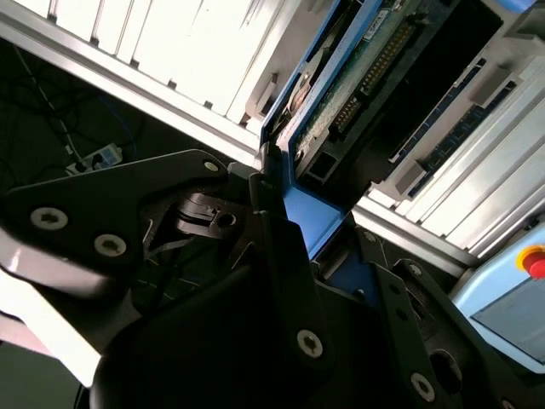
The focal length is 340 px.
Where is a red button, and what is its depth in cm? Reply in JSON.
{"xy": [534, 262], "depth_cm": 36.7}
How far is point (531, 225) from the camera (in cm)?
38.4
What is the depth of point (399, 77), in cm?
10.7
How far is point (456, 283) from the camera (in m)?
0.438
